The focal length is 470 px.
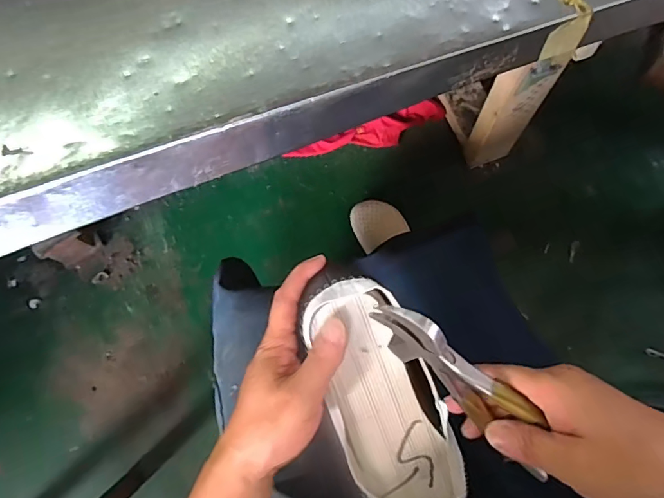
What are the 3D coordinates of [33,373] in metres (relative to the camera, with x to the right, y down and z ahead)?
(-0.643, 0.261, 1.082)

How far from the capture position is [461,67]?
0.429m

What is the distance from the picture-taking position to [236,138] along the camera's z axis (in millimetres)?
413

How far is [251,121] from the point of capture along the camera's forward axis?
0.405m

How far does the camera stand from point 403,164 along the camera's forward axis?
1138mm

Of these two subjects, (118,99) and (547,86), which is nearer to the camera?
(118,99)

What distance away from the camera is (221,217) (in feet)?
3.728

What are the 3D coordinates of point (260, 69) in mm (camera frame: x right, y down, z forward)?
(-65, -166, 422)

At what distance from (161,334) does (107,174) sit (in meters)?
0.730

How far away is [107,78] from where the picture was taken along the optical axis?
0.421 metres

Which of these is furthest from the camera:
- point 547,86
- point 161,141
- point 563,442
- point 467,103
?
point 467,103

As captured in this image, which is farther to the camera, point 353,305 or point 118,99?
point 118,99

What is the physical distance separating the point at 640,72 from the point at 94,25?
1.181 m

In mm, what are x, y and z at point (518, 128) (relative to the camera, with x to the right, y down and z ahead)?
(382, -249, 932)

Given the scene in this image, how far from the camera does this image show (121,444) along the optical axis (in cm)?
102.7

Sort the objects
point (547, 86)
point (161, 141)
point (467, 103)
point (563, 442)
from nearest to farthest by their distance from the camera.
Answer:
point (563, 442), point (161, 141), point (547, 86), point (467, 103)

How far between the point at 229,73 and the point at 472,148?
0.723m

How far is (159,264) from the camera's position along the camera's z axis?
1114 millimetres

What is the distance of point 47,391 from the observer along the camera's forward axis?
1070 mm

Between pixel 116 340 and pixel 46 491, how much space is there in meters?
0.294

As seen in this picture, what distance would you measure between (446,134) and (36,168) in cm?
89.8

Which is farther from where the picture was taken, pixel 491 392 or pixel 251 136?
pixel 251 136

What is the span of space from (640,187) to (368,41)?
993mm
